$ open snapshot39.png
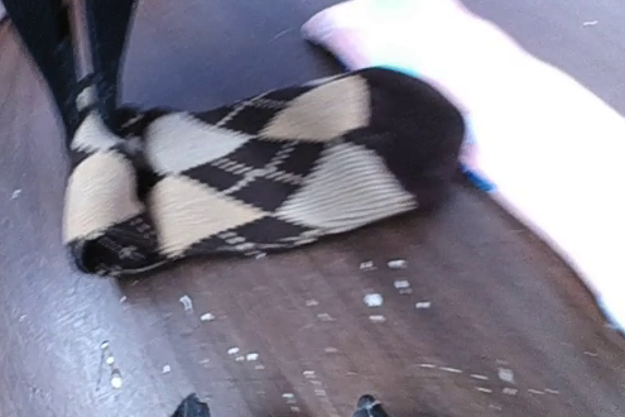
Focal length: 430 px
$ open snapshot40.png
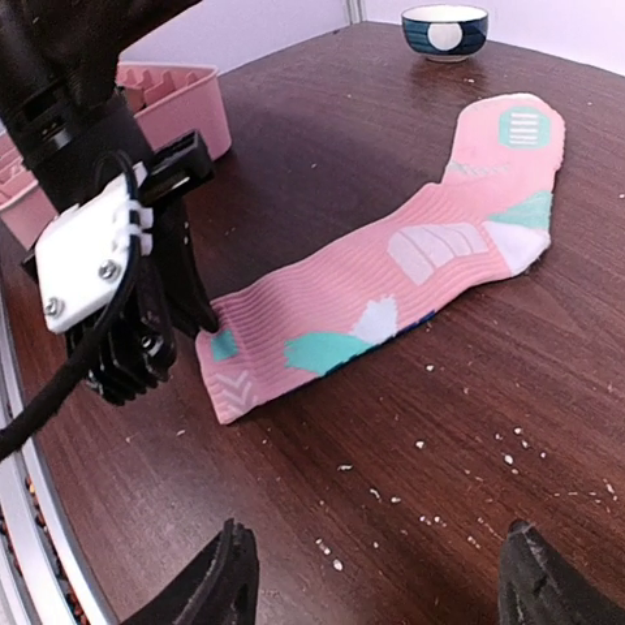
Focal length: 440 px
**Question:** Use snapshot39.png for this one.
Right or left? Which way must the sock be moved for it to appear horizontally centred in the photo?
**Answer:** Left

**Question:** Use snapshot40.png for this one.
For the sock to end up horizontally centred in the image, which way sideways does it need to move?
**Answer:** Left

